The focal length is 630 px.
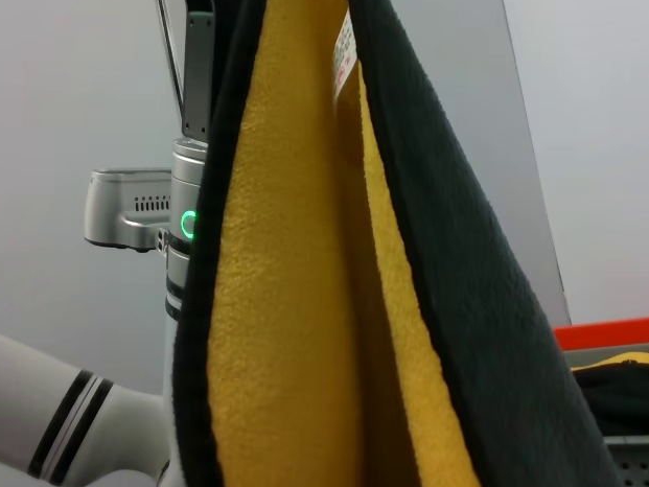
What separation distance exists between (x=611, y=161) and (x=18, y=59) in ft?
2.030

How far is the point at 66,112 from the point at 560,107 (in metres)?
0.534

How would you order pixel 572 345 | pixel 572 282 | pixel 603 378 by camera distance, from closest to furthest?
pixel 603 378 → pixel 572 345 → pixel 572 282

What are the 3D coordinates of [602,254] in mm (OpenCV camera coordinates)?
(310, 12, 709)

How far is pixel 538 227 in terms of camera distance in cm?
75.4

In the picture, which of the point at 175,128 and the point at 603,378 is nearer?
the point at 603,378

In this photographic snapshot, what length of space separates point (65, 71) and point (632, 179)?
1.929 feet

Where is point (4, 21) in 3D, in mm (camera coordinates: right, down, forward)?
(-322, -224, 646)

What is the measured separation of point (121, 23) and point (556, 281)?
56.3 cm

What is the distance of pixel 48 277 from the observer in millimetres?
624

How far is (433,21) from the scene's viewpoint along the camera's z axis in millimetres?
743

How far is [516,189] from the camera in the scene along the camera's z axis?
0.751m

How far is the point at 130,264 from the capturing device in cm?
63.7

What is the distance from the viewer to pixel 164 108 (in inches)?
26.06

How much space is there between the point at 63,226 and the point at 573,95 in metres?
0.556

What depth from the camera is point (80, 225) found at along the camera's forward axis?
24.99 inches

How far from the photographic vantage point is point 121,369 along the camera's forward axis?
0.624 m

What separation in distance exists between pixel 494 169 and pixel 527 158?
47 mm

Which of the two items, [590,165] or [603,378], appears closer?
[603,378]

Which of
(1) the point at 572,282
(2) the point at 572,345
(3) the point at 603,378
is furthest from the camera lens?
(1) the point at 572,282

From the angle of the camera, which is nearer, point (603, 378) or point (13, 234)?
point (603, 378)

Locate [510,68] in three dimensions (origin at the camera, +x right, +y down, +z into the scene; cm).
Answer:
(22.4, -21.1, 76.7)

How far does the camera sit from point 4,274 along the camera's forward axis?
0.618 m
